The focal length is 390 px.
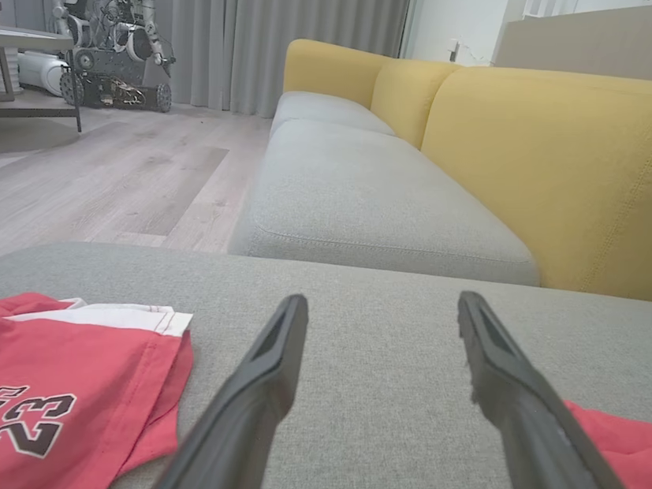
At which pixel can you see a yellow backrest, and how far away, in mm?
(585, 176), 651 mm

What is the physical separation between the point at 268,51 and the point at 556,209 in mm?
3276

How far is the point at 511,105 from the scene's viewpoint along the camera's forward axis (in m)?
0.952

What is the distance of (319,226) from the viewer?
63.8 cm

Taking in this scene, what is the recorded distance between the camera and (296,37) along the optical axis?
11.178 feet

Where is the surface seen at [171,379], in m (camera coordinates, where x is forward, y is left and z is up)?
(0.256, 0.098, -0.087)

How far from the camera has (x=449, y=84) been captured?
4.583 ft

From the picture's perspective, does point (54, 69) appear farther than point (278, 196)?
Yes

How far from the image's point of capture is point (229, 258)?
18.26 inches

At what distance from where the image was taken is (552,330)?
1.202 ft

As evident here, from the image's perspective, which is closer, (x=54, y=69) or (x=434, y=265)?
(x=434, y=265)

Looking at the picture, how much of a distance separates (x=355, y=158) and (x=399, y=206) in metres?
0.326

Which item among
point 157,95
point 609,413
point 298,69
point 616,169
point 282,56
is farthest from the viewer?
point 282,56

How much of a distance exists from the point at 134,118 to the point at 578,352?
9.757 ft

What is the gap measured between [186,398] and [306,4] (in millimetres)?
3691

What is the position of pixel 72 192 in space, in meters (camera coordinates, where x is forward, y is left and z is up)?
(1.488, 0.887, 0.180)

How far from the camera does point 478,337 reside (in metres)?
0.081

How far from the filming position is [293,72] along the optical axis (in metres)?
2.780
